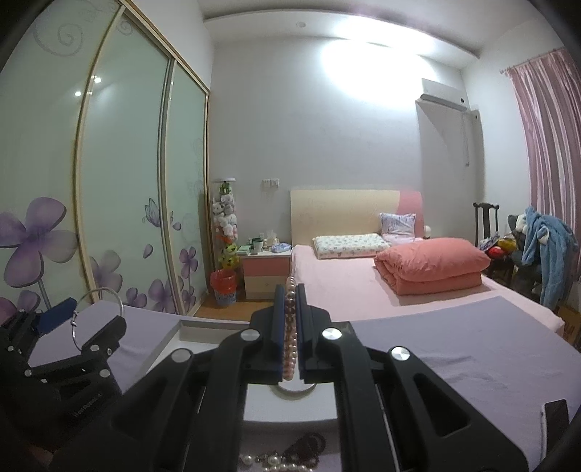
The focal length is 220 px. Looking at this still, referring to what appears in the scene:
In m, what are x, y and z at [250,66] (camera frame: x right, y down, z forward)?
(-0.455, -1.980, 2.003)

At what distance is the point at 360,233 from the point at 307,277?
999 mm

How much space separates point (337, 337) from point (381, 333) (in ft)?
1.20

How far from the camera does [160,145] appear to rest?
1.31 metres

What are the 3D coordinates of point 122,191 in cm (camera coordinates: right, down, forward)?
(-93.6, -25.2, 97.1)

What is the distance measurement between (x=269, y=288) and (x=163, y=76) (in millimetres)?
2061

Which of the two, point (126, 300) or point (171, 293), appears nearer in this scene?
point (126, 300)

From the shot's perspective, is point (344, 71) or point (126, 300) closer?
point (126, 300)

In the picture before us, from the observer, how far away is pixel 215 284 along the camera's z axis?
1946 mm

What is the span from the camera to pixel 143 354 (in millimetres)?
295

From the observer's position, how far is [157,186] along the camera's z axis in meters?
1.35

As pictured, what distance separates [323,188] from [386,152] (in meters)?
0.82

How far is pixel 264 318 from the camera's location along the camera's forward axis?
9.2 cm

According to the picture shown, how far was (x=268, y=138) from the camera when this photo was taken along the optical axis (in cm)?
215.3

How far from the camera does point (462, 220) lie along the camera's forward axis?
7.257ft

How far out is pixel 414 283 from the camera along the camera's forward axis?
1.08 metres

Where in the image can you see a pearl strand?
(291, 334)

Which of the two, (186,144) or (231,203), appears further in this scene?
(231,203)
